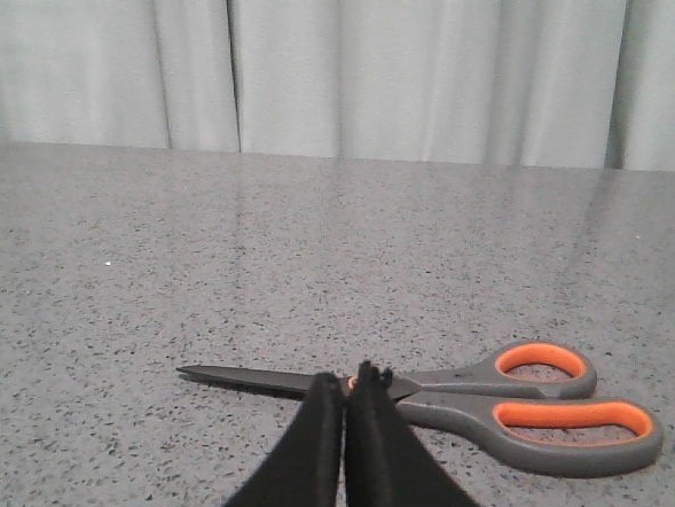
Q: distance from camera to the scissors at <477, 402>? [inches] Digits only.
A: 9.4
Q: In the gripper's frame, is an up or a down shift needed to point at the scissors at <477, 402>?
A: down
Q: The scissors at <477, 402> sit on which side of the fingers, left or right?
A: right
